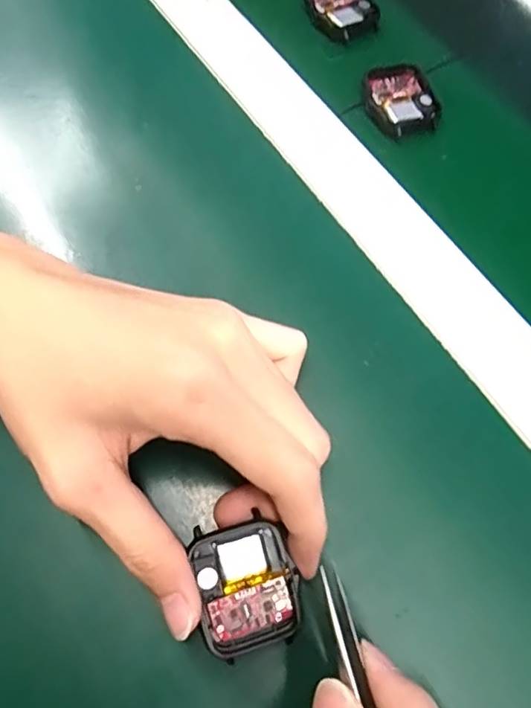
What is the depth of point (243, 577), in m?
0.195
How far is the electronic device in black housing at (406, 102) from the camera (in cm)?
30.4
